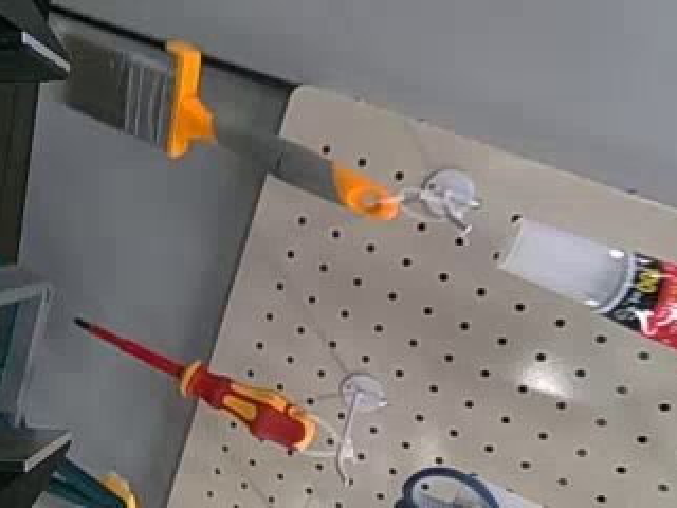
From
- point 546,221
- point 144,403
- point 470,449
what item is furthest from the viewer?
point 144,403

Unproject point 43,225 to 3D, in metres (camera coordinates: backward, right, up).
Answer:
(-0.454, -0.309, 0.030)

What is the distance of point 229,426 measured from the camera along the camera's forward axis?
416 mm

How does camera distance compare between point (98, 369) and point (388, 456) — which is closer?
point (388, 456)

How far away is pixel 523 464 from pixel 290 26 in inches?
15.35

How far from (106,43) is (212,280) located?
0.725ft

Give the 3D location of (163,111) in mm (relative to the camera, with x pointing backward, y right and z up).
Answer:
(-265, -104, 85)

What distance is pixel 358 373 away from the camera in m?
0.378

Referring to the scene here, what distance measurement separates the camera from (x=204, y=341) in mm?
439

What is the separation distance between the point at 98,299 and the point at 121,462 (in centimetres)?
19.8

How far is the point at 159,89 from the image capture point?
260 millimetres

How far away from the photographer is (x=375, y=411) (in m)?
0.383

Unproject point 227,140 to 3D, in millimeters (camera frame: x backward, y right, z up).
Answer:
(-263, -65, 66)

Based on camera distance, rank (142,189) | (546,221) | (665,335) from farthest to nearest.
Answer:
(142,189)
(546,221)
(665,335)

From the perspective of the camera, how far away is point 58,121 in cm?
42.2

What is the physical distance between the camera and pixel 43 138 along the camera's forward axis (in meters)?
0.430

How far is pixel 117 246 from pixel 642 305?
16.56 inches

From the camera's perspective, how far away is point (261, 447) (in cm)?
41.4

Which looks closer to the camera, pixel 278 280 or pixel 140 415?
pixel 278 280

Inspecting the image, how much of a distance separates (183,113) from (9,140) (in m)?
0.271

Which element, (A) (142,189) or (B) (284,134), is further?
(A) (142,189)

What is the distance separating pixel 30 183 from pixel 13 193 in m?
0.019

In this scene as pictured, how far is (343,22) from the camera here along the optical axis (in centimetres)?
35.0
